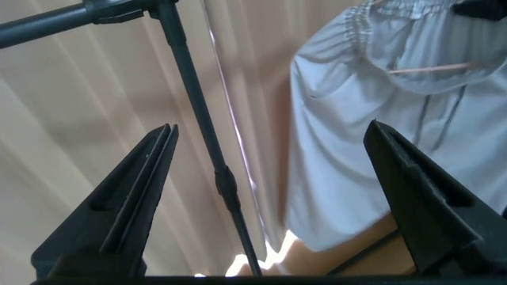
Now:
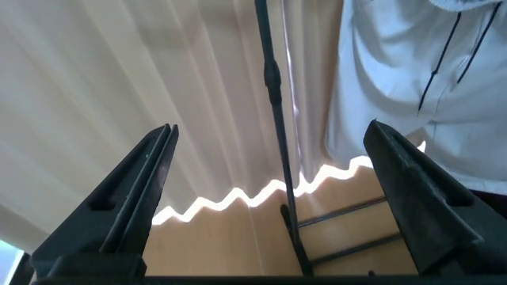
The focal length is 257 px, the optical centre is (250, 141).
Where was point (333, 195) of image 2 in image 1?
[305, 260]
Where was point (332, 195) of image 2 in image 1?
[304, 261]
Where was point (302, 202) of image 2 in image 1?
[272, 274]
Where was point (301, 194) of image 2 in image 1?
[271, 265]
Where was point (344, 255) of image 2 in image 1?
out of view
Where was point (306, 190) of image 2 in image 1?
[275, 260]
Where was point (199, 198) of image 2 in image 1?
out of view
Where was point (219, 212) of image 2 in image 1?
out of view
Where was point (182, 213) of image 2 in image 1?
out of view
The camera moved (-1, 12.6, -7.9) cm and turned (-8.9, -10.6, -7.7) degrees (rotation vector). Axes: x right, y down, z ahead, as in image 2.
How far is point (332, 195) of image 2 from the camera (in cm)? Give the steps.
Same point in image 1: (304, 261)
Lens distortion: small
Without the rotation = (304, 261) rotated by (8.9, 10.6, 7.7) degrees = (337, 229)
Shift in y = 229 - 195 = 34 px
Pixels from centre = 229 - 141 = 88 px
Depth = (focal length * move down - pixels from centre * move ahead) / shift = (257 * 12.6 - 88 * (-7.9)) / 34 = (3238.2 - (-695.2)) / 34 = 3933.4 / 34 = 115.7 cm
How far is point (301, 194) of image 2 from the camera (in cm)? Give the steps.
Same point in image 1: (271, 265)
Lens distortion: small
Without the rotation = (271, 265) rotated by (8.9, 10.6, 7.7) degrees = (303, 226)
Shift in y = 226 - 194 = 32 px
Pixels from centre = 226 - 141 = 85 px
Depth = (focal length * move down - pixels from centre * move ahead) / shift = (257 * 12.6 - 85 * (-7.9)) / 32 = (3238.2 - (-671.5)) / 32 = 3909.7 / 32 = 122.2 cm
